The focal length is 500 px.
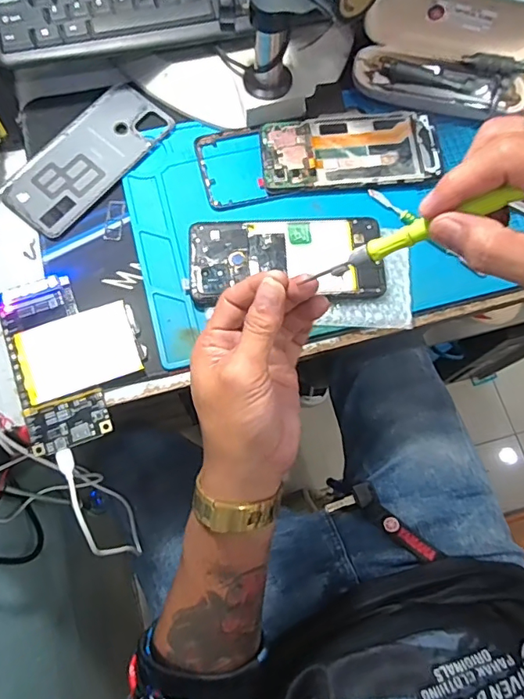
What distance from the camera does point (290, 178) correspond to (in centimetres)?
45.2

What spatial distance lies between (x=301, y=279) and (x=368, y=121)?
0.244 metres

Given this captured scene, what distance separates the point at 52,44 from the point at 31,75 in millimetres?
69

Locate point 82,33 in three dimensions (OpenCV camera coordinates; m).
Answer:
(-0.155, -0.272, 0.437)

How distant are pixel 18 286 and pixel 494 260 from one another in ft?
1.184

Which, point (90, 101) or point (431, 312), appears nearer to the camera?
point (431, 312)

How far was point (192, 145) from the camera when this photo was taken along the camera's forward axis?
0.465 meters

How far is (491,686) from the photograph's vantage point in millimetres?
338

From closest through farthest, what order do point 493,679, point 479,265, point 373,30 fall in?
1. point 479,265
2. point 493,679
3. point 373,30

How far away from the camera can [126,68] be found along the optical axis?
497 mm

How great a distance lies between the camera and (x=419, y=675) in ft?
1.191

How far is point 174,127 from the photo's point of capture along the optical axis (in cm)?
47.5

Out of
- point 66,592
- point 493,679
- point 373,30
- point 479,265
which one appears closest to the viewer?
point 479,265

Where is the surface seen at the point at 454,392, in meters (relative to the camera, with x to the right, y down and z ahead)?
(0.443, 0.100, 1.163)

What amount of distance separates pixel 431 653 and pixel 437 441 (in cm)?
22.7

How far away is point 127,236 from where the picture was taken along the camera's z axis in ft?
1.450

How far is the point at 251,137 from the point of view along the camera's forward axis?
0.474 m

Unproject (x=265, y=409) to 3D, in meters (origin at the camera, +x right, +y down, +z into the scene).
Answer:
(0.002, 0.037, 0.305)

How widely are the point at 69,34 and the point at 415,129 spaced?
0.316 metres

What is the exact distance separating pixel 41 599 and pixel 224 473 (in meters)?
0.419

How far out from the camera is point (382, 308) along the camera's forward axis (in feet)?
1.391

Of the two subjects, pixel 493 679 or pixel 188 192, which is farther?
pixel 188 192

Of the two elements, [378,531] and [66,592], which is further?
[66,592]
